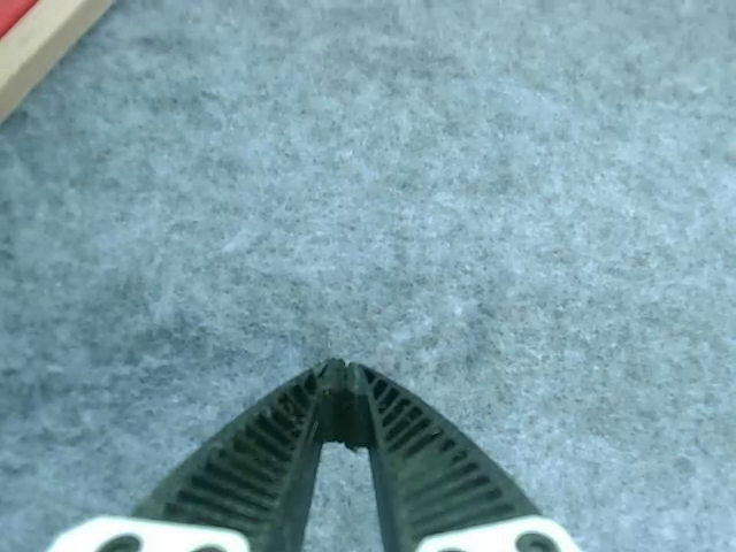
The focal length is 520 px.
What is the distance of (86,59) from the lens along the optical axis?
0.490 feet

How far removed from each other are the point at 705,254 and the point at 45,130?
20.8cm

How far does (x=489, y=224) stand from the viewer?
0.163 metres

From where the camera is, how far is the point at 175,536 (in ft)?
0.232

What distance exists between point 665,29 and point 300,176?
15.3 centimetres

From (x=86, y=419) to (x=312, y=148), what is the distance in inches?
3.72

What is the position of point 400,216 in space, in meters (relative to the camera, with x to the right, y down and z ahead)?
(0.006, -0.018, 0.157)

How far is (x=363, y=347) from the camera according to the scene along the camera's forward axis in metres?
0.146

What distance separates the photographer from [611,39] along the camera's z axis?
191 mm

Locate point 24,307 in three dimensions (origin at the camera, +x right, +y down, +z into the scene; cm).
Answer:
(-9.0, 0.8, 13.1)

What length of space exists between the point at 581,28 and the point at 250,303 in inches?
6.04

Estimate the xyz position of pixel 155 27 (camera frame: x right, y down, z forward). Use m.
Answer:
(-0.068, -0.075, 0.156)

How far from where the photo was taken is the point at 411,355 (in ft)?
0.486

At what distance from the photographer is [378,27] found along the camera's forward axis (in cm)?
17.2

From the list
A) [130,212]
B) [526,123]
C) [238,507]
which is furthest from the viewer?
[526,123]

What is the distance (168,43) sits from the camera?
6.12 inches

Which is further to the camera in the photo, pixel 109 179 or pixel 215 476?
pixel 109 179

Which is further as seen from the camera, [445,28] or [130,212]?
[445,28]

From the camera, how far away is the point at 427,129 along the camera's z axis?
0.547 feet

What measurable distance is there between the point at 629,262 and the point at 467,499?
0.381 feet

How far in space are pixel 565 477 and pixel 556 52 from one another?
14.2 cm

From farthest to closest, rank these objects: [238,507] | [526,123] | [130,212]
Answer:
1. [526,123]
2. [130,212]
3. [238,507]
